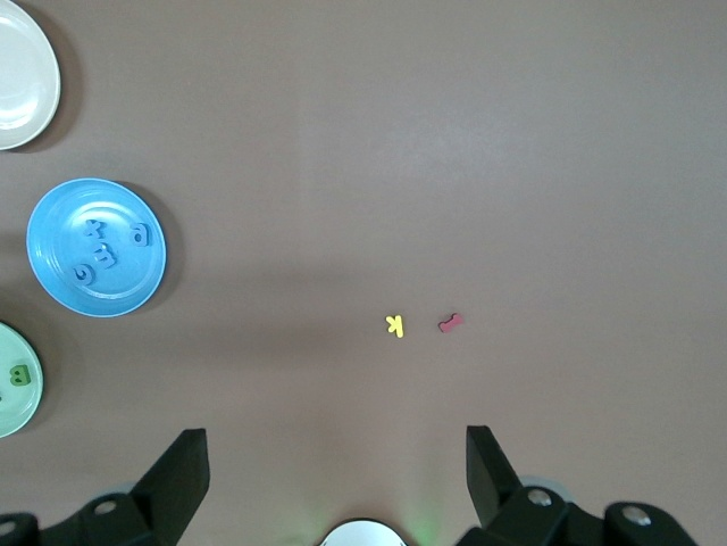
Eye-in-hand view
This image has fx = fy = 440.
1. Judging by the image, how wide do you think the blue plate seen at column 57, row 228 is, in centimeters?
Somewhere near 19.8 cm.
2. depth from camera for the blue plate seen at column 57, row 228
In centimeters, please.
The camera is 62.7 cm from the blue plate seen at column 57, row 228.
